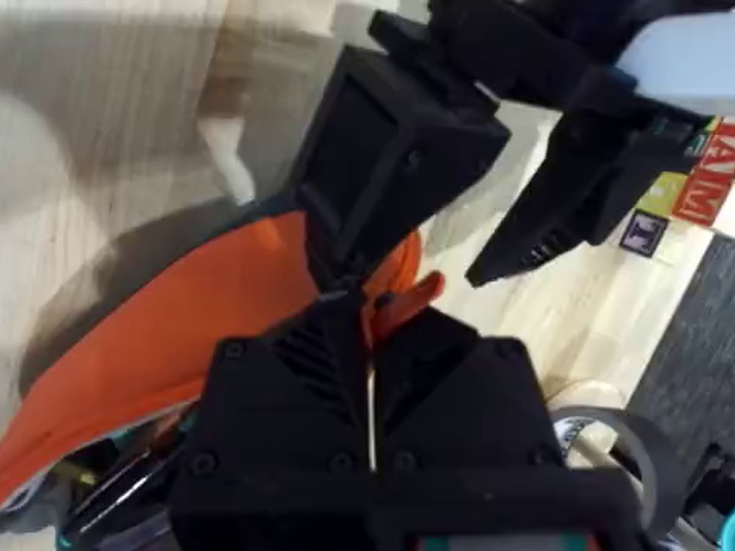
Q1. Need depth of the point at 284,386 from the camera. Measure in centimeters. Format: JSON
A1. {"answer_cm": 12.7}

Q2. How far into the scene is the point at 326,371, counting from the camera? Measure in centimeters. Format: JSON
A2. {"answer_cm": 13.5}

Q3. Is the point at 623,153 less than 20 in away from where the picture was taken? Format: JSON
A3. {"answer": true}

